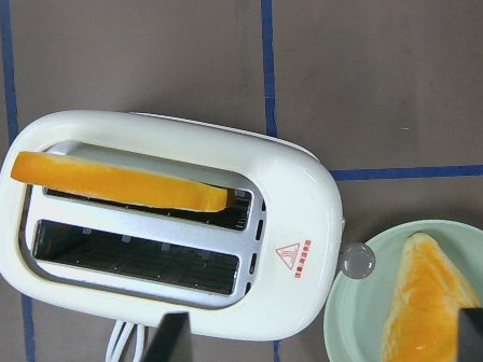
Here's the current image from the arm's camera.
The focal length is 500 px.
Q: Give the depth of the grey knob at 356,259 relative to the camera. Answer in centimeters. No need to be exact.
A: 34cm.
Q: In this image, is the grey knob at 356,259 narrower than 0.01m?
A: Nope.
